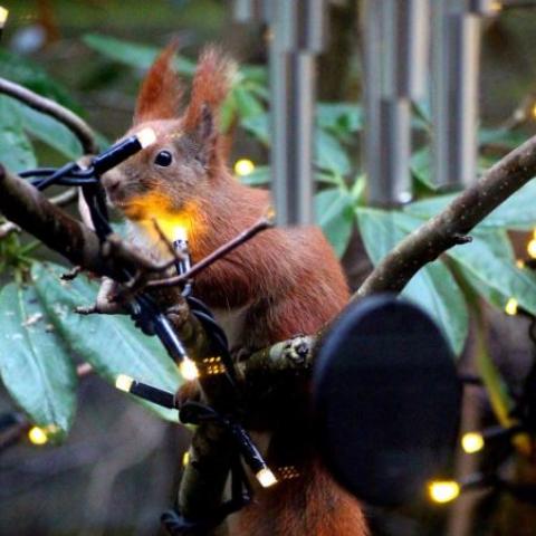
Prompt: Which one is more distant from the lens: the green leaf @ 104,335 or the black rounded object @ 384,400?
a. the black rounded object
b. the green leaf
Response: b. the green leaf

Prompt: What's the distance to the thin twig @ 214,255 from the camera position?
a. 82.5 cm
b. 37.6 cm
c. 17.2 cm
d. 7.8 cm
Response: a. 82.5 cm

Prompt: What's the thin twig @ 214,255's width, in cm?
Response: 0.4 cm

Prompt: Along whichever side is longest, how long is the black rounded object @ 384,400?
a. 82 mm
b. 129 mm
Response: a. 82 mm

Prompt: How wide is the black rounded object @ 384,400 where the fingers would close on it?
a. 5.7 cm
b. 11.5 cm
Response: a. 5.7 cm

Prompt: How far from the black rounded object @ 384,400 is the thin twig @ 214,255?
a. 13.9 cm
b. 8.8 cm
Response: b. 8.8 cm

